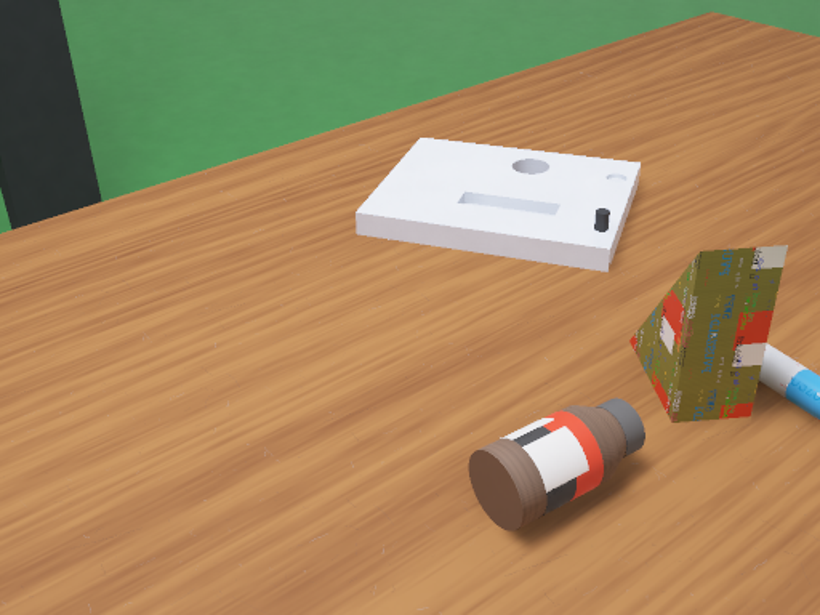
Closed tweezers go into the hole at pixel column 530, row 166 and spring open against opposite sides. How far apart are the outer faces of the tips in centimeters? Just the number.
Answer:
3
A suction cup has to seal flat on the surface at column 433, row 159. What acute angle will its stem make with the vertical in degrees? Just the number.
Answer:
0
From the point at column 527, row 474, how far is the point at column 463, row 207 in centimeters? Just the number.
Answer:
32
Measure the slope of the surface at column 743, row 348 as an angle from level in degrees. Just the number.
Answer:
90
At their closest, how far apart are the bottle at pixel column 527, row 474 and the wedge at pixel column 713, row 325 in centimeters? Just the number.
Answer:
4
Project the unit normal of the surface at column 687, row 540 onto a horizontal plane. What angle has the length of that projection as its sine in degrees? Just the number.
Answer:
0
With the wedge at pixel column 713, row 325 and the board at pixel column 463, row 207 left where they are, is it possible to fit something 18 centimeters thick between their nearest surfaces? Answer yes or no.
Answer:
No
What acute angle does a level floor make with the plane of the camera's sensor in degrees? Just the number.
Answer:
58
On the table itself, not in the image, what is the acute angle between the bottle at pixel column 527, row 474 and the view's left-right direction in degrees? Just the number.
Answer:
34
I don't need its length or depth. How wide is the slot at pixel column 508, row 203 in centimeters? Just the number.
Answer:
2
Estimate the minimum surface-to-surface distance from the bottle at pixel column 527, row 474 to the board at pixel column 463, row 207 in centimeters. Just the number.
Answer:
19
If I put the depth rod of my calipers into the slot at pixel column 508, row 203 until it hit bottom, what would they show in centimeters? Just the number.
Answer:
1
